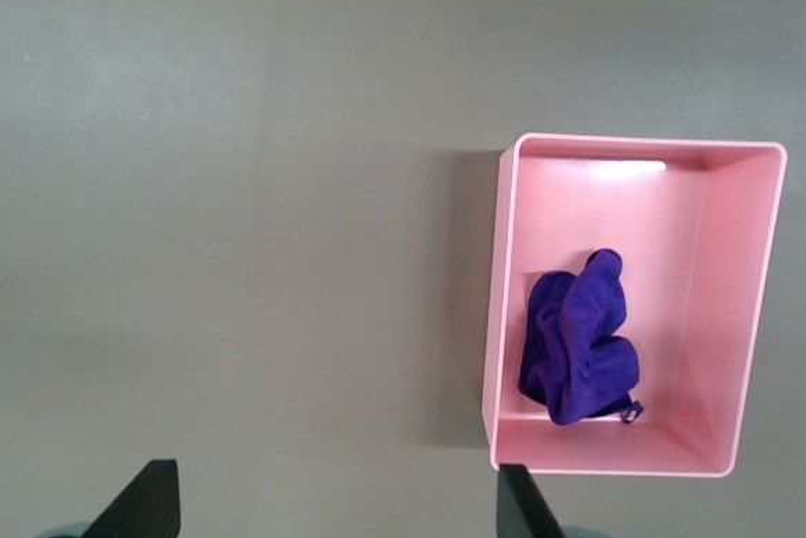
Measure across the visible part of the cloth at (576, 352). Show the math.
True span ≈ 15.3 cm
Endpoints: (571, 273), (582, 420)
Apparent span = √((582 − 571)² + (420 − 273)²) = 147 px
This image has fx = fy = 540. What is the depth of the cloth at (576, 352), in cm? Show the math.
Distance from the camera = focal length × true span ÷ apparent span = 540 × 15.3 ÷ 147 = 56.2 cm
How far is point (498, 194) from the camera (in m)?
0.564
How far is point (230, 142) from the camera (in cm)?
56.7
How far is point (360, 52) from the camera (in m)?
0.551
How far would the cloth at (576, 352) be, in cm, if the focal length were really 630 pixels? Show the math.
Distance from the camera = focal length × true span ÷ apparent span = 630 × 15.3 ÷ 147 = 65.6 cm
